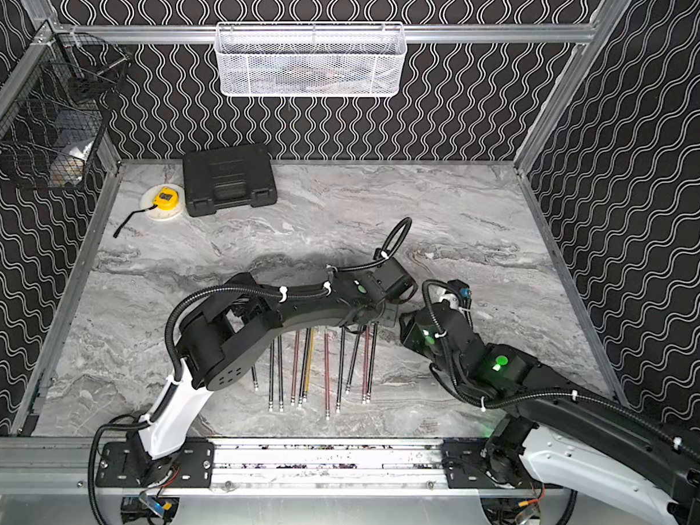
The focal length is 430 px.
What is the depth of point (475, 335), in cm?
63.6
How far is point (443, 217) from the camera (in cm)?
111.9
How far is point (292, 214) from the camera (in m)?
1.117
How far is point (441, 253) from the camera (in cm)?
104.5
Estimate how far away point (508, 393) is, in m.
0.570
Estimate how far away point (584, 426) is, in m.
0.507
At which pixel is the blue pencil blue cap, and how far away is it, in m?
(342, 345), 0.897 m
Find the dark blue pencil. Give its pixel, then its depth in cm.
(305, 356), 87.9 cm
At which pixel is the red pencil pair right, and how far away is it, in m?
(368, 335), 0.912 m
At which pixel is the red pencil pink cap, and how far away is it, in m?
(297, 334), 0.910 m
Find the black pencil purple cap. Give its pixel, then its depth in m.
(372, 330), 0.917 m
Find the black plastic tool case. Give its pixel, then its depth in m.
(213, 178), 1.118 m
